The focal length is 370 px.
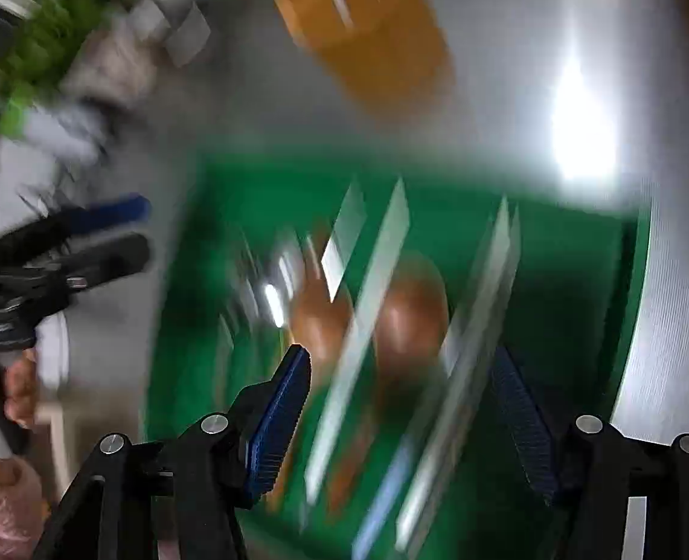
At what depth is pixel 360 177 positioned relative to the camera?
0.22 metres

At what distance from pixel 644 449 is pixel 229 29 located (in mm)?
538

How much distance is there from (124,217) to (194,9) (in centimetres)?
43.2

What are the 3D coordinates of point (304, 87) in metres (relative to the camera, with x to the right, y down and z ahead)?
(-0.040, -0.167, 0.294)

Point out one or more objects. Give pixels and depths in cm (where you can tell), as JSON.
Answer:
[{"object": "orange holder", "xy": [363, 27], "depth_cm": 16.7}, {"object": "green plant", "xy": [67, 27]}, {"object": "wooden spoons", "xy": [412, 311], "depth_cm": 19.4}, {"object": "tray", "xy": [581, 251], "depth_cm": 16.4}]

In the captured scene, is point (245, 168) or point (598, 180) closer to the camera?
point (598, 180)

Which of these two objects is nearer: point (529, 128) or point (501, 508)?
point (501, 508)

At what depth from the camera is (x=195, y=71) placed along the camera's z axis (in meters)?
0.40

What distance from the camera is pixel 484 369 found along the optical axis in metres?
0.18

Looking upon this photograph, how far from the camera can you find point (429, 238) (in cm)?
20.8

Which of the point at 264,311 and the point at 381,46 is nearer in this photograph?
the point at 381,46

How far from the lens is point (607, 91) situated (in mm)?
170

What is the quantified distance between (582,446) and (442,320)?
0.437ft

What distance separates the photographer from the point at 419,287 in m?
0.20

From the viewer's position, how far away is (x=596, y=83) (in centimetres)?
17.4

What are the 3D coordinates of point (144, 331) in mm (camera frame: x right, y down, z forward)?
(-220, 57, 361)

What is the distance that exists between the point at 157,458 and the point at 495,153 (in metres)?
0.23

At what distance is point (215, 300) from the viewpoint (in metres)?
0.29
